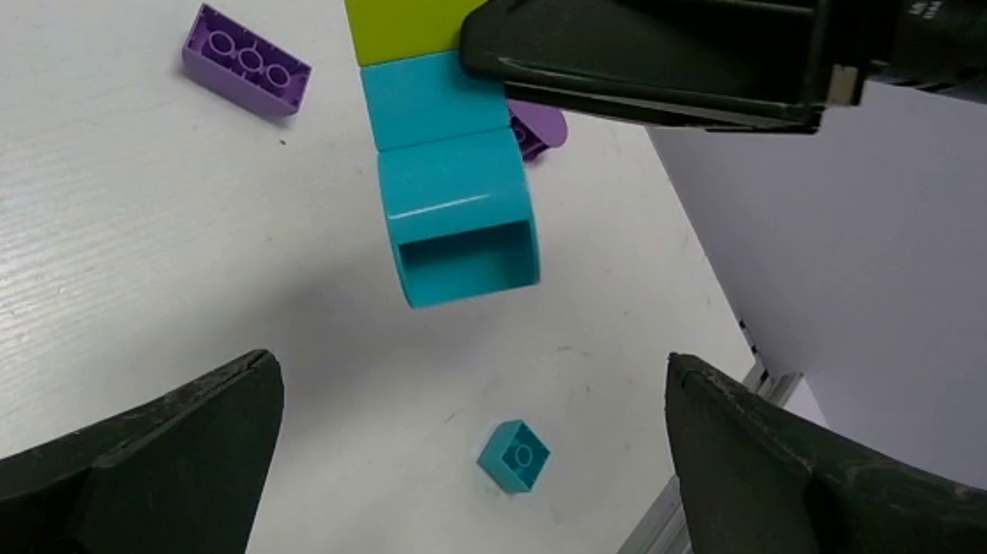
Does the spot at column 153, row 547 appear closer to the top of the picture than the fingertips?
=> no
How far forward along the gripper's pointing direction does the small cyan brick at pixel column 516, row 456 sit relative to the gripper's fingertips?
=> 4.3 inches
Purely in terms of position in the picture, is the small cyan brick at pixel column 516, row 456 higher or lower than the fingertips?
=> lower
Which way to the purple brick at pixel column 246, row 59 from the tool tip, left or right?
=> left
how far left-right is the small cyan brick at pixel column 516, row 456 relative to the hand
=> 0.7 inches right
